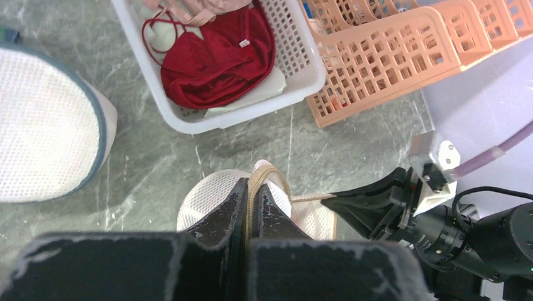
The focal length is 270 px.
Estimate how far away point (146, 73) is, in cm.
32.0
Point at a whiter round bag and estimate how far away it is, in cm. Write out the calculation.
Location: (58, 115)
Edges: (58, 63), (58, 196)
Apparent size = 196 − 63 = 133 px
True size ≈ 13.7 cm
Depth = focal length × true size / apparent size = 270 × 13.7 / 133 = 27.8 cm
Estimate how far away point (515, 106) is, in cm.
58.6
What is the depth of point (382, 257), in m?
0.032
